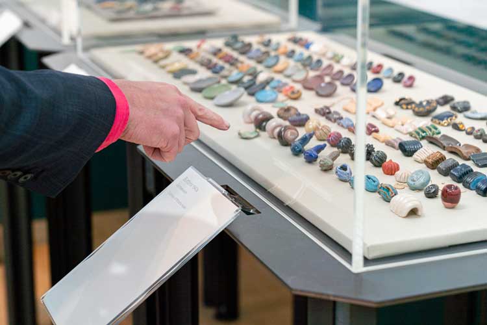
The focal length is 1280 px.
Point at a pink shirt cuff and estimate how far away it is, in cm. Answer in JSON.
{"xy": [118, 114], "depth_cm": 168.5}
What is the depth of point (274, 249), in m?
1.648
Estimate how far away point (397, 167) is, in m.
1.806
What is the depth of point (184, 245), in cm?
169.4
